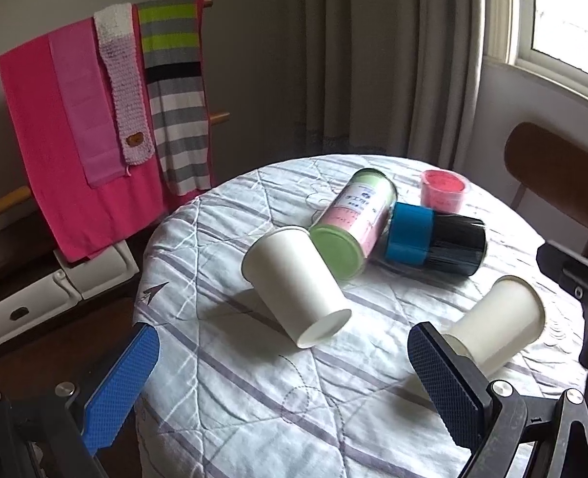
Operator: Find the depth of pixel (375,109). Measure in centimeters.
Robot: 103.8
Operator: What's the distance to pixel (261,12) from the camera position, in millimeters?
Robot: 1136
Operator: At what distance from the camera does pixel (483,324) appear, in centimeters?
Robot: 19.3
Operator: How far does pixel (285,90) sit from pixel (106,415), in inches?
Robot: 62.5
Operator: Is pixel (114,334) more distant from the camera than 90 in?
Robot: nope
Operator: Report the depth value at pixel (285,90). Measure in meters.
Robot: 1.424
